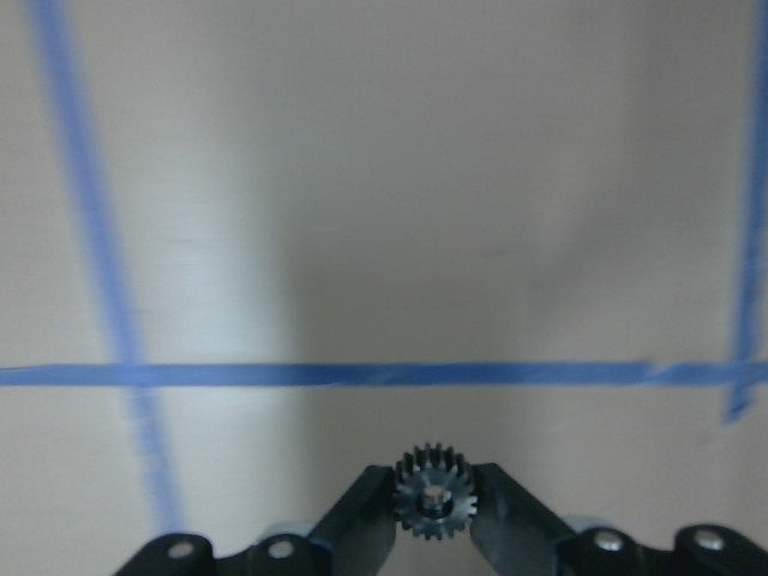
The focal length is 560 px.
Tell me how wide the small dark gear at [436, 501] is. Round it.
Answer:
Approx. 2 centimetres
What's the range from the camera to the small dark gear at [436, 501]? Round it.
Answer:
Approx. 13 centimetres
